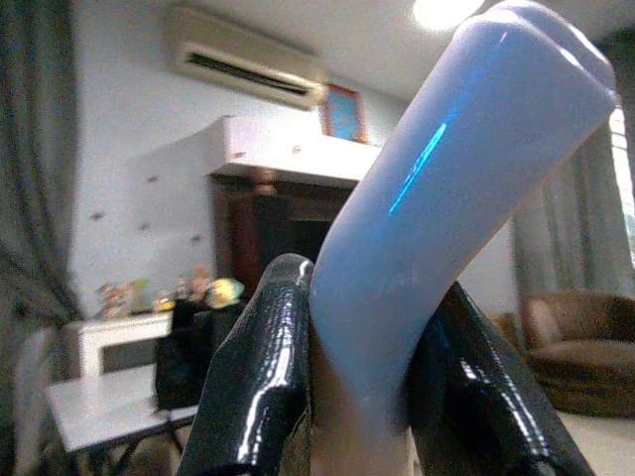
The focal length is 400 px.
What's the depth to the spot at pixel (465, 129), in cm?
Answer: 6.2 cm
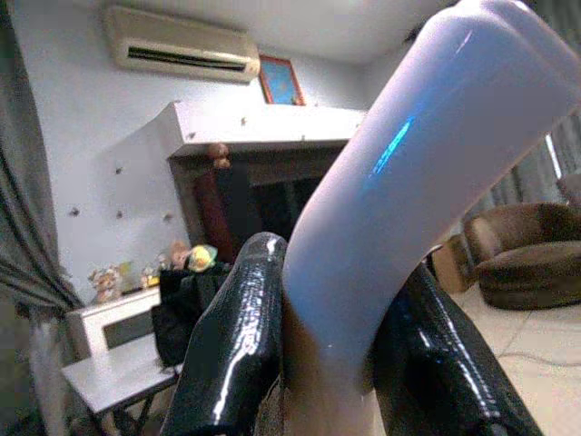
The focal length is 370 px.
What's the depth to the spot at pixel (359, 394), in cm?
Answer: 7.3 cm
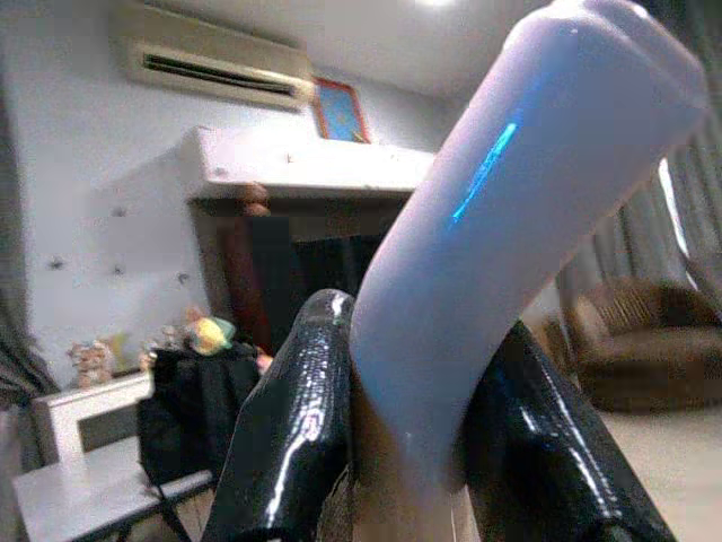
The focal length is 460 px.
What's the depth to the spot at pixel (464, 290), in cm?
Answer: 6.2 cm
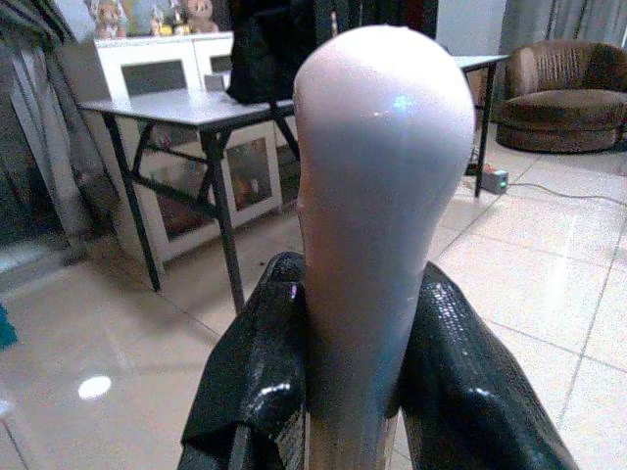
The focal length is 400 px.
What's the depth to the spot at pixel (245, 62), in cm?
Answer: 90.3 cm
